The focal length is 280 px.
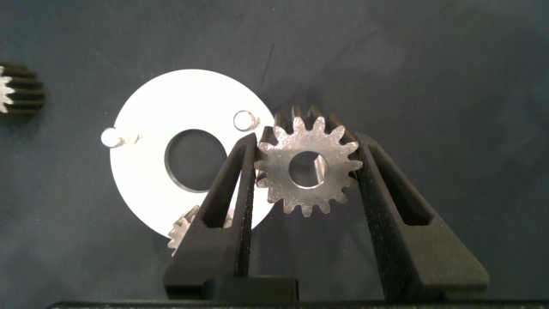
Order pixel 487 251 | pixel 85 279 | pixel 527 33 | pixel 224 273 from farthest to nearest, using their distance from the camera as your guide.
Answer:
pixel 85 279 > pixel 487 251 > pixel 527 33 > pixel 224 273

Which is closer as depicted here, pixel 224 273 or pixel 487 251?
pixel 224 273

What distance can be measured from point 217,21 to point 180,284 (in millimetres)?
190

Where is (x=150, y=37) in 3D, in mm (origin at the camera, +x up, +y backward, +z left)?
(88, -207, 96)

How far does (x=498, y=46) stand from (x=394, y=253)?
0.656 ft

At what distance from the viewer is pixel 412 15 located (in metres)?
0.195

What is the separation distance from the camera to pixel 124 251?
0.239 meters

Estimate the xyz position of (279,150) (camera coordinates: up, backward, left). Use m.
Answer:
(0.002, -0.104, 0.000)

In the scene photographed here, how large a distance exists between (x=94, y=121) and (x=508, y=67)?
0.313 metres

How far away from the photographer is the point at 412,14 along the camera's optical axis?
0.638ft

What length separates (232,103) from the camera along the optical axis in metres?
0.206

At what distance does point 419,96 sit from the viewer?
0.203 metres

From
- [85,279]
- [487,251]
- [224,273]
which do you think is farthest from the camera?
[85,279]

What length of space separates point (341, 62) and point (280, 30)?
50 mm

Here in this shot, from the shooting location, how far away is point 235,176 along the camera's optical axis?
0.317ft

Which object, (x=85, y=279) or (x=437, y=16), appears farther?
(x=85, y=279)

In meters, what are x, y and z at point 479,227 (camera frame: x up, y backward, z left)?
(-0.056, -0.216, -0.158)

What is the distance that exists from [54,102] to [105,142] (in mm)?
62

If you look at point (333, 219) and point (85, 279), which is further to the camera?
point (85, 279)

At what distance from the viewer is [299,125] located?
10.0 cm

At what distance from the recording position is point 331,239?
226 millimetres

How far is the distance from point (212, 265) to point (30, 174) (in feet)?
0.831

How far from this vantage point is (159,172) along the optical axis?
8.68 inches
